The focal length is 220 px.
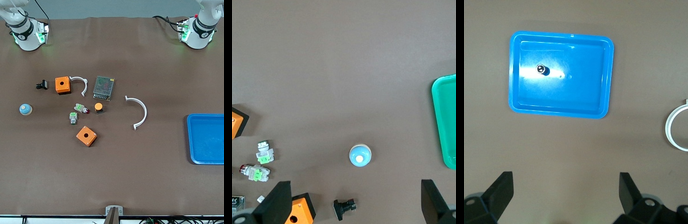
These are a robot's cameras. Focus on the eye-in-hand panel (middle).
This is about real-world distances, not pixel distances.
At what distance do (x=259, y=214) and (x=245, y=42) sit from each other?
649 millimetres

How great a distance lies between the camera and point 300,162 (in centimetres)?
68.6

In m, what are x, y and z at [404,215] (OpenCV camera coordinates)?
(0.180, 0.313, 0.655)

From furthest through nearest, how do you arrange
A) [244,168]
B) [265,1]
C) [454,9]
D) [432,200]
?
[244,168]
[265,1]
[454,9]
[432,200]

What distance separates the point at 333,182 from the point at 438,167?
31.6 centimetres

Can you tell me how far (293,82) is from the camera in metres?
0.660

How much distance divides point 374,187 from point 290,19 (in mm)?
547

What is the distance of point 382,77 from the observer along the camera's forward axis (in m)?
0.616

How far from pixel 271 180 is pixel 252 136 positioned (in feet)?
0.482

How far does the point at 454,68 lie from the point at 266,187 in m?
0.660

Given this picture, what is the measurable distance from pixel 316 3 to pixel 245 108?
1.209 ft

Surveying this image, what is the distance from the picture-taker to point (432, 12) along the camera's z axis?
1.875ft

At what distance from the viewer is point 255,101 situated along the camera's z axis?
68.6cm

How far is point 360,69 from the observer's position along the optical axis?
2.046 ft

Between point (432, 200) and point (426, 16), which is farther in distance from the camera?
point (426, 16)

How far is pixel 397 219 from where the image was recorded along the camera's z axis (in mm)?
660

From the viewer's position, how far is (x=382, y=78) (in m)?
0.617

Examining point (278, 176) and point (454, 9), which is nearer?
point (454, 9)

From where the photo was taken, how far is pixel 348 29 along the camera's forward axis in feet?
2.020

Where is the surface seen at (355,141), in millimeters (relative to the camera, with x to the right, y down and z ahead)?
(36, 86, 651)

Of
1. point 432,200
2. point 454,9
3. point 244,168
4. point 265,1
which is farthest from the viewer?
point 244,168

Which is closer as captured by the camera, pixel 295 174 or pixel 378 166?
pixel 378 166

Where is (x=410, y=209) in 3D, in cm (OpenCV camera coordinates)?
(19.8, 29.3, 65.0)
